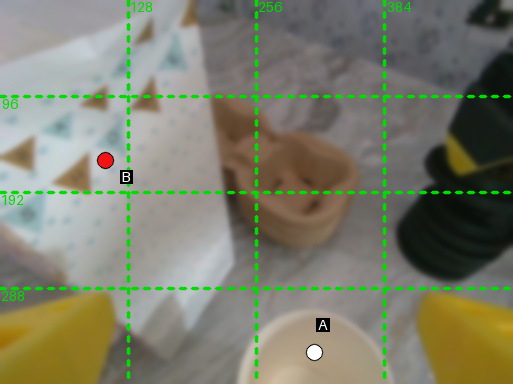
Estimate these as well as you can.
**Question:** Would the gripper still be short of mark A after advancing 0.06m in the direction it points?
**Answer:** yes

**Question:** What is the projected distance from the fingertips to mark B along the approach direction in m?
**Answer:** The remaining forward travel before the fingers are even with mark B is 0.056m.

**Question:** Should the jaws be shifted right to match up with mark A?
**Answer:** yes

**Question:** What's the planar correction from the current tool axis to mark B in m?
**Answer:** To center mark B on the tool axis, the gripper moves 0.067m left and 0.027m up.

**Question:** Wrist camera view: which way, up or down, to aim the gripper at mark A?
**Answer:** As shown by the wrist cam, the gripper reaches mark A in aim by moving down.

